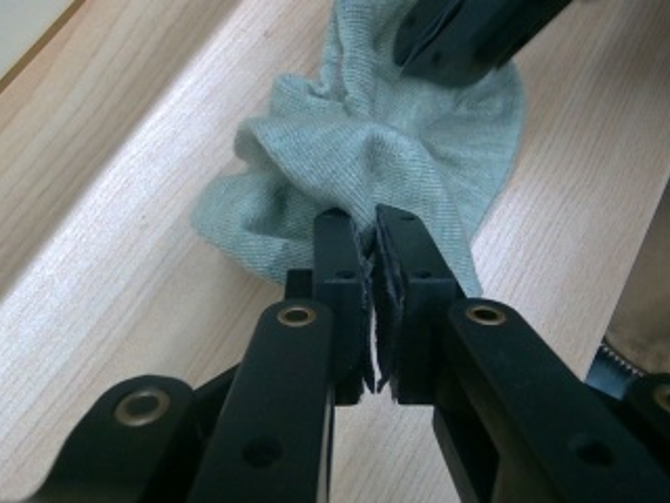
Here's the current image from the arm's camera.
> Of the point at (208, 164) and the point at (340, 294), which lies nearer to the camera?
the point at (340, 294)
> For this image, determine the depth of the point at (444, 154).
6.1 inches
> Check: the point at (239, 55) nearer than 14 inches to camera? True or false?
true
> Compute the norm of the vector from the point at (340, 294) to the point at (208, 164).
3.8 inches
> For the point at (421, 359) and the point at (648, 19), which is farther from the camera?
the point at (648, 19)
